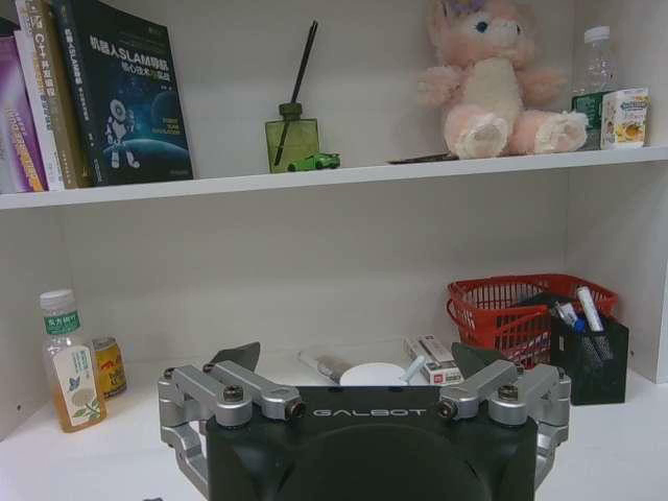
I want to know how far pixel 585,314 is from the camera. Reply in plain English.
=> It's roughly 23.9 in from the lens.
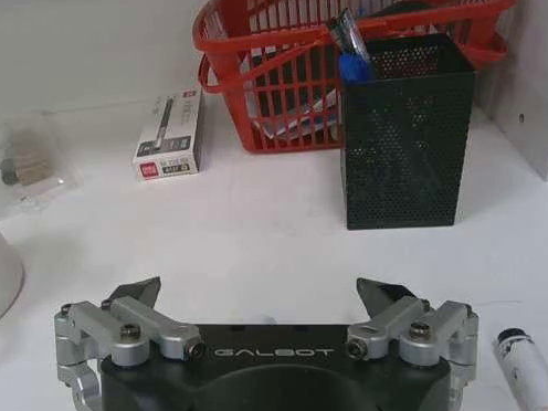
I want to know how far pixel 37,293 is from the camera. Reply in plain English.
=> It's roughly 11.5 in from the lens.
